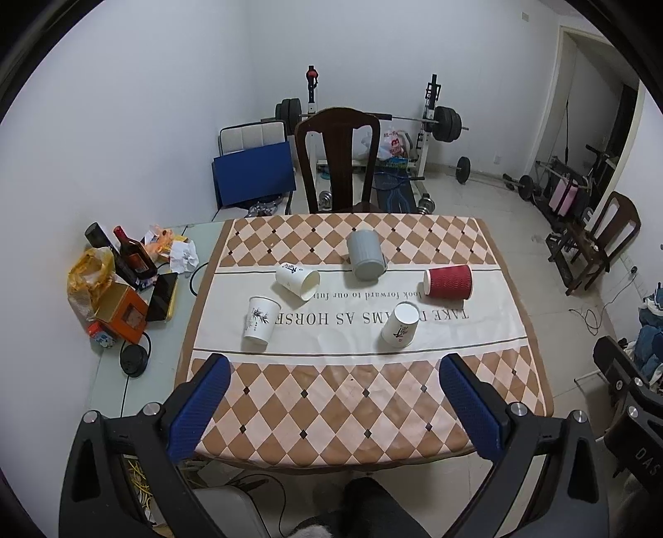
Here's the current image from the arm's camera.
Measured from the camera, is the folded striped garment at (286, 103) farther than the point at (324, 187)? I don't see any folded striped garment in this image.
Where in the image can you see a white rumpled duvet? I can't answer that: there isn't a white rumpled duvet in the photo.
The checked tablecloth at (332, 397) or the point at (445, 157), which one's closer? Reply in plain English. In the comparison between the point at (445, 157) and the checked tablecloth at (332, 397), the closer to the camera is the checked tablecloth at (332, 397).
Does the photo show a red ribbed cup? Yes
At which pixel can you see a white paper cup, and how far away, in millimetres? (261, 320), 485mm
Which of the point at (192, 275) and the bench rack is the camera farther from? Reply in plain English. Seen from the camera, of the point at (192, 275) and the bench rack the further one is the bench rack.
